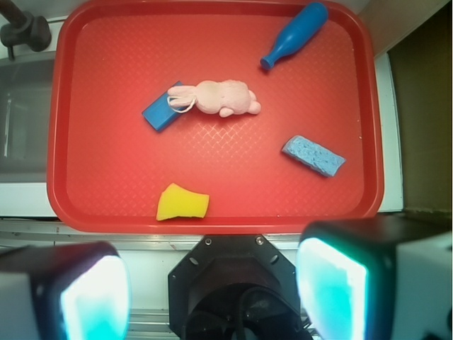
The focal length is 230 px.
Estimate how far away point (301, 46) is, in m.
0.285
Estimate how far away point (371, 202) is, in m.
0.281
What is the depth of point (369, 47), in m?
0.289
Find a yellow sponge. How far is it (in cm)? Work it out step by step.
Pixel: (182, 202)
Endpoints: (158, 200), (207, 208)
Apparent size = √((207 - 158)² + (208 - 200)²) = 50 px
Real size ≈ 5.5 cm
Depth = focal length · real size / apparent size = 230 · 5.5 / 50 = 25.3 cm
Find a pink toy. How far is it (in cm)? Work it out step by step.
Pixel: (223, 98)
Endpoints: (214, 81), (214, 113)
Apparent size = 113 - 81 = 32 px
Real size ≈ 3.5 cm
Depth = focal length · real size / apparent size = 230 · 3.5 / 32 = 25.2 cm
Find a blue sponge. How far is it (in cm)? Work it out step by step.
Pixel: (313, 155)
Endpoints: (287, 141), (338, 169)
Apparent size = √((338 - 287)² + (169 - 141)²) = 58 px
Real size ≈ 7.0 cm
Depth = focal length · real size / apparent size = 230 · 7.0 / 58 = 27.8 cm
